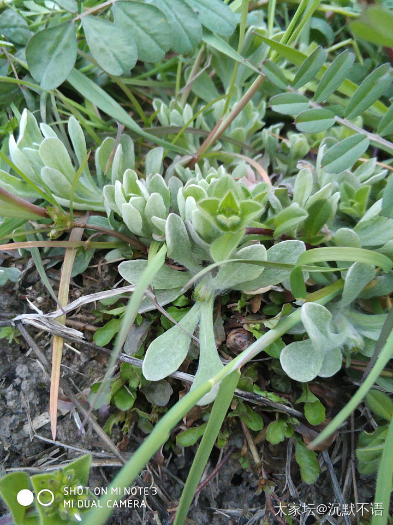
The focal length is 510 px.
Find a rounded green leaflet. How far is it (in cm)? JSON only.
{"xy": [170, 347], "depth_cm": 17.0}
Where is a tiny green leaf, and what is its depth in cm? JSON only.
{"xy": [334, 76], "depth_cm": 17.5}
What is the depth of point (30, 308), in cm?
19.2
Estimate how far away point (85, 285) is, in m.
0.19
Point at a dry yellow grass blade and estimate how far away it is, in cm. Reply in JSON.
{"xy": [60, 320], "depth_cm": 18.1}
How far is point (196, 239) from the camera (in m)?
0.17
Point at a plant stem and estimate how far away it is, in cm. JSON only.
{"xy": [191, 401], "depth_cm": 13.4}
